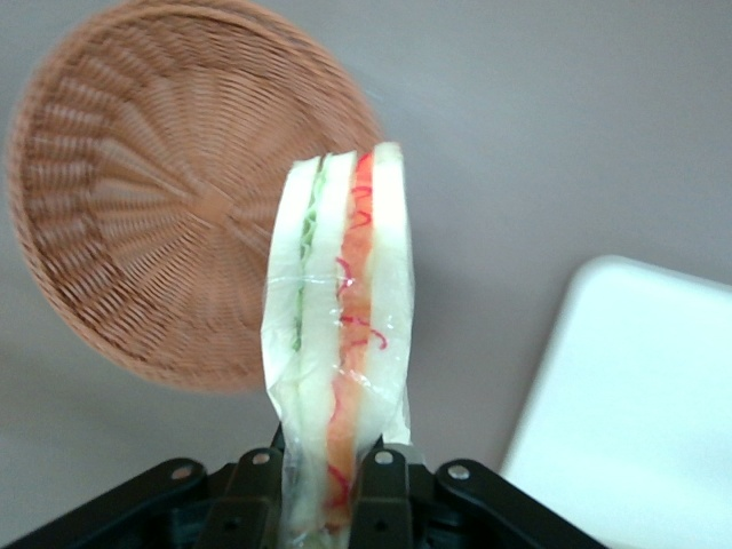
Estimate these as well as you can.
The tray seen at (639, 400) and the sandwich seen at (342, 332) are 38.6cm apart.
A straight line from pixel (387, 414) to the bare basket seen at (150, 219) would be 32.6cm long.
The tray seen at (639, 400) lies at roughly 40.7cm from the camera.
The distance separating pixel (206, 531) and pixel (480, 224) is roughly 33.6cm.
The distance between the lens and pixel (387, 414) is 12.9cm.
Measured point to point, pixel (340, 119) and pixel (112, 463) are 40.4cm apart.
